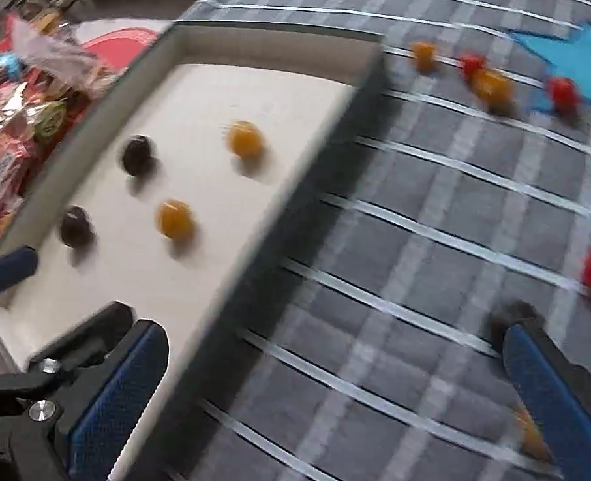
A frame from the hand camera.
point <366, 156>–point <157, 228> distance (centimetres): 13.5
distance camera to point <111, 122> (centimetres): 30.2
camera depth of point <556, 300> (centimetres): 15.7
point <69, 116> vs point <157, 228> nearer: point <157, 228>
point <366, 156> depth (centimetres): 22.3
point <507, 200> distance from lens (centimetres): 18.5
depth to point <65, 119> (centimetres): 60.8
